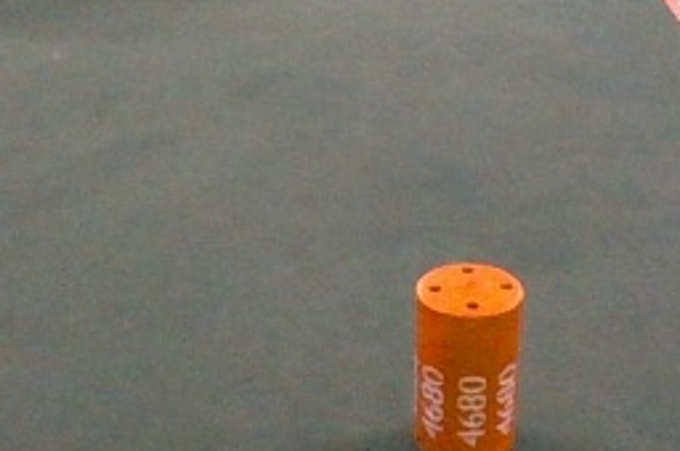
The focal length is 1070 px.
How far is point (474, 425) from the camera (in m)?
0.446
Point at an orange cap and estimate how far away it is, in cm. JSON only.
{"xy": [471, 367], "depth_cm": 43.2}
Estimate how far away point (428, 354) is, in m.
0.435
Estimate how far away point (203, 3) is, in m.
1.242
